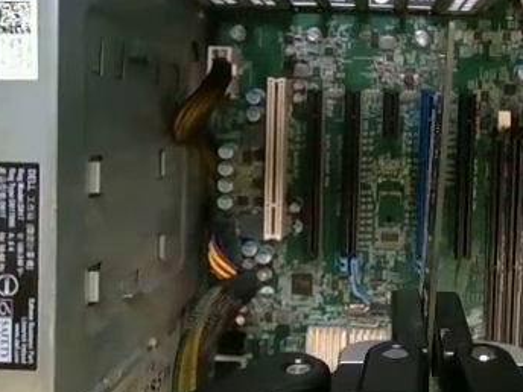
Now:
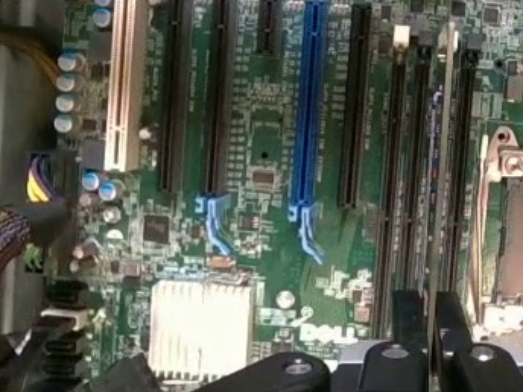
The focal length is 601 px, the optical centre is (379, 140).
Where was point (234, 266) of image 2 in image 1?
[368, 312]
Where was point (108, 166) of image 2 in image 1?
[267, 236]
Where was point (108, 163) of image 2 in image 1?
[267, 234]
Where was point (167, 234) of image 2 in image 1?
[311, 288]
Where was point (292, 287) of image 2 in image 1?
hidden
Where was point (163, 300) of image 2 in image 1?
[313, 343]
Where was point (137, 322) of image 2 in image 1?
hidden
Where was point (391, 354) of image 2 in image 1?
on the gripper
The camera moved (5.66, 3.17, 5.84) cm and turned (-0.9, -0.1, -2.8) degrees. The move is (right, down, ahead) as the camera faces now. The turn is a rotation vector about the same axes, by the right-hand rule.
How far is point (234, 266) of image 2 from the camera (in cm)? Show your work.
Match in image 1: (368, 312)
Lens distortion: small
Without the rotation = (368, 312) rotated by (0.9, 0.1, 2.8) degrees = (361, 301)
Shift in x = 361 − 234 = 127 px
Pixels from centre = 361 − 379 = -18 px
Depth = (focal length × move right − pixels from centre × move ahead) / shift = (601 × 5.66 − (-18) × 5.84) / 127 = (3401.66 − (-105.12)) / 127 = 3506.78 / 127 = 27.6 cm
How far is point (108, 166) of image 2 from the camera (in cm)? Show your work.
Match in image 1: (267, 236)
Lens distortion: small
Without the rotation = (267, 236) rotated by (0.9, 0.1, 2.8) degrees = (264, 221)
Shift in x = 264 − 108 = 156 px
Pixels from centre = 264 − 379 = -115 px
Depth = (focal length × move right − pixels from centre × move ahead) / shift = (601 × 5.66 − (-115) × 5.84) / 156 = (3401.66 − (-671.6)) / 156 = 4073.26 / 156 = 26.1 cm
